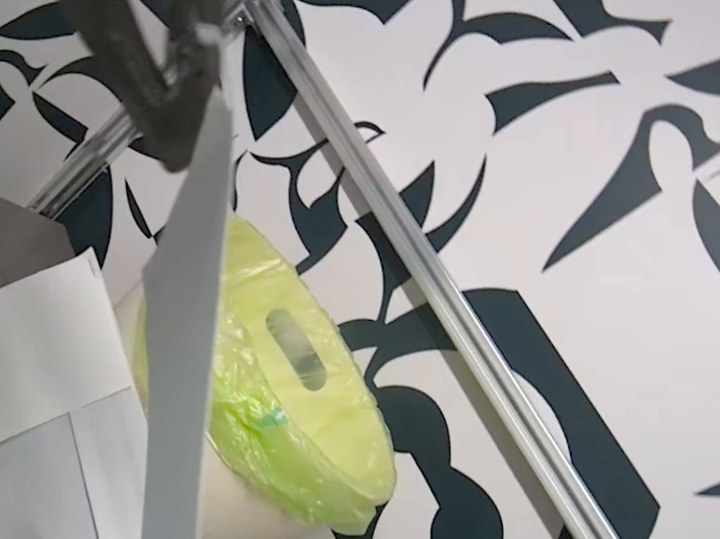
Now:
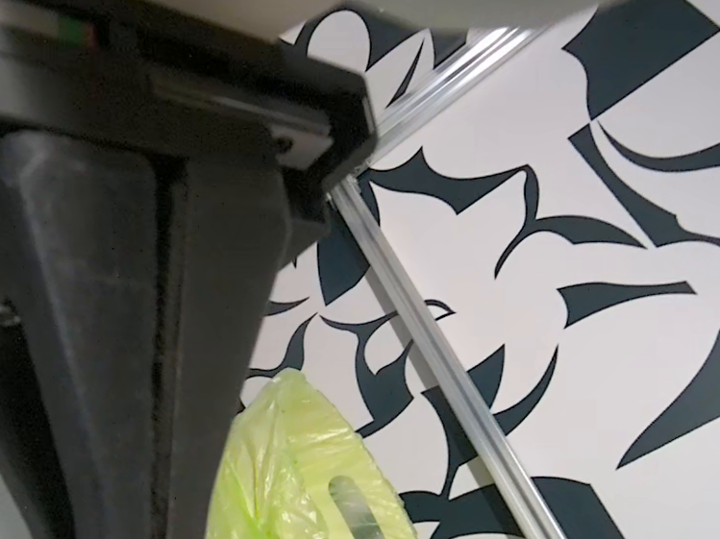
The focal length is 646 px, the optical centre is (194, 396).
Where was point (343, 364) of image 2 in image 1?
[277, 200]
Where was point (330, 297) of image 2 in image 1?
[259, 131]
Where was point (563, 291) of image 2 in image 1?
[491, 96]
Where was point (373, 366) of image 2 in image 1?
[306, 199]
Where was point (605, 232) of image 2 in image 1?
[532, 26]
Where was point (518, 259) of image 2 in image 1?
[446, 67]
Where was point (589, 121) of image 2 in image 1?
out of view
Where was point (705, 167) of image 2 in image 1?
out of view
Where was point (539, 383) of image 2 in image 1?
[468, 196]
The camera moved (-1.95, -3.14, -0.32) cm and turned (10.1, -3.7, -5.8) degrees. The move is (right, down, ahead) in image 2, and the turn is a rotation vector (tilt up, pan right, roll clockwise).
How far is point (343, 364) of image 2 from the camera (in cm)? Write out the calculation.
Same point in image 1: (277, 200)
Lens distortion: small, but non-square pixels can throw off triangulation
Depth by eye ≈ 83.2 cm
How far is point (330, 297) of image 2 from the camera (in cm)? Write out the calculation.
Same point in image 1: (259, 131)
Lens distortion: small, but non-square pixels can throw off triangulation
Depth by eye ≈ 86.9 cm
